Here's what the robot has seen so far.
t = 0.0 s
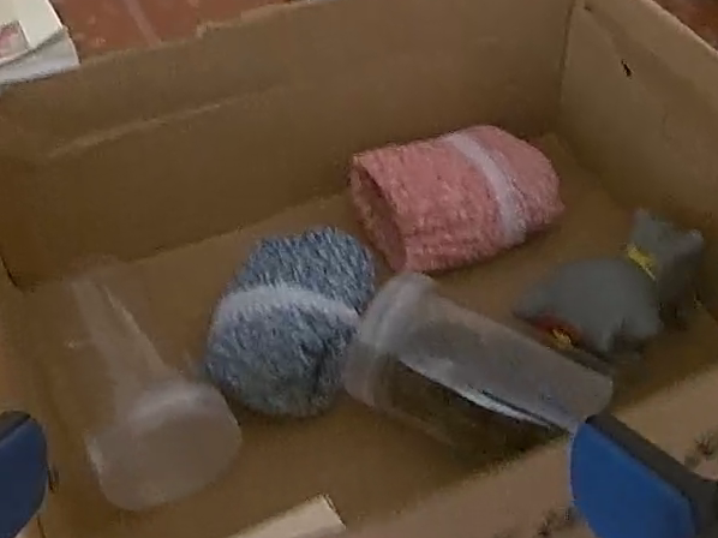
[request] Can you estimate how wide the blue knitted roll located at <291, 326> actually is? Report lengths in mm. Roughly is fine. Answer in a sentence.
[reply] Width-wise, the blue knitted roll located at <291, 326> comes in at 52 millimeters.
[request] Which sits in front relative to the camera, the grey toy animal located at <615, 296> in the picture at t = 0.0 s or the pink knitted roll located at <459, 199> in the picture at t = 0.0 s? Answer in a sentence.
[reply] Of the grey toy animal located at <615, 296> in the picture at t = 0.0 s and the pink knitted roll located at <459, 199> in the picture at t = 0.0 s, the one in front from the camera's view is the grey toy animal.
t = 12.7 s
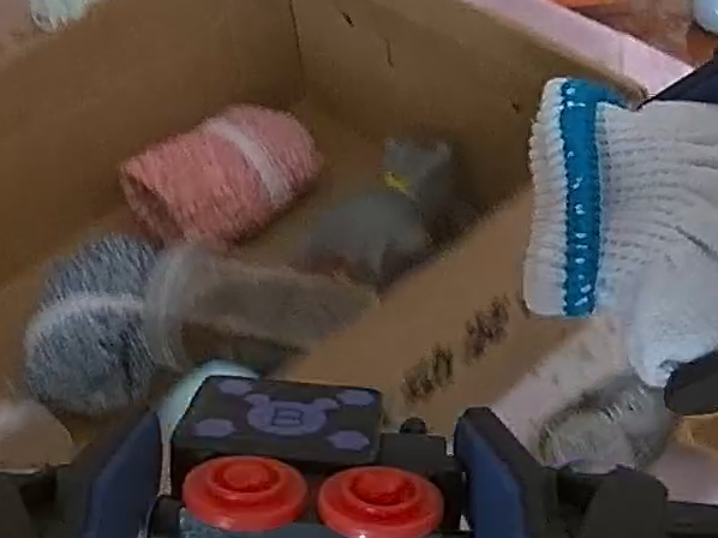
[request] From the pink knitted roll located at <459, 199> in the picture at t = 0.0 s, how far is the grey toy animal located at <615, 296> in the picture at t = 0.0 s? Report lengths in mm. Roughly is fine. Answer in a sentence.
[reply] Measured in 3D, the distance from the pink knitted roll located at <459, 199> in the picture at t = 0.0 s to the grey toy animal located at <615, 296> in the picture at t = 0.0 s is 83 millimeters.
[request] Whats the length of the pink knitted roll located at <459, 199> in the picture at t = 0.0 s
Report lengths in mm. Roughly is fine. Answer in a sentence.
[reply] The object referred to as the pink knitted roll located at <459, 199> in the picture at t = 0.0 s is roughly 91 millimeters long.
